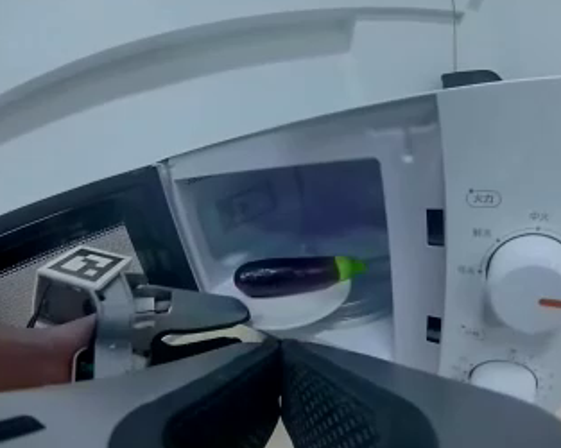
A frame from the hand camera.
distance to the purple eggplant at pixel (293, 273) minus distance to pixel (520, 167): 9.1 inches
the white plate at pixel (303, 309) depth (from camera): 11.7 inches
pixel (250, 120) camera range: 44.3 inches
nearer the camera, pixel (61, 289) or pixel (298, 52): pixel (61, 289)
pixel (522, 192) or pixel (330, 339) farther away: pixel (330, 339)
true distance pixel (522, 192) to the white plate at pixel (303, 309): 9.6 inches
